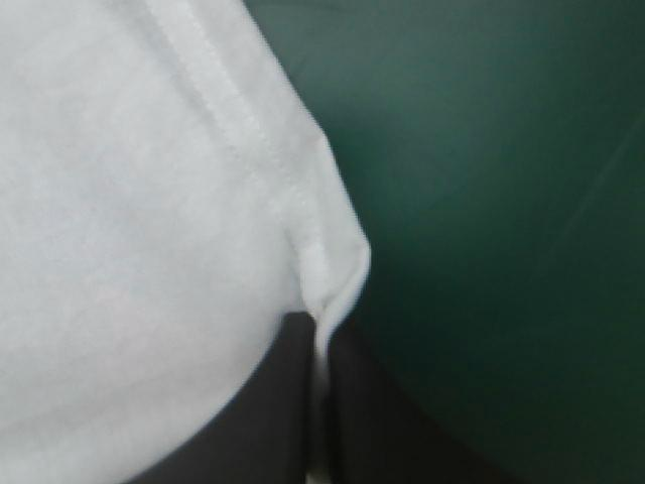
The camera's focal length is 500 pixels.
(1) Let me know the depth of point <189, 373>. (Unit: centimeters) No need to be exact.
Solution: Approximately 11 centimeters.
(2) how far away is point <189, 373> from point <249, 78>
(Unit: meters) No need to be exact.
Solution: Approximately 0.07 meters.
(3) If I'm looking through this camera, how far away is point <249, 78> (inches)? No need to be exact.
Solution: Approximately 4 inches.
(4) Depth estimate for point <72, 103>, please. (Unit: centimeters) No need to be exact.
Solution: Approximately 11 centimeters.
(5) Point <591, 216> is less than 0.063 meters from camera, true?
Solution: No.
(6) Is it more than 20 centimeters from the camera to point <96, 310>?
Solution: No.
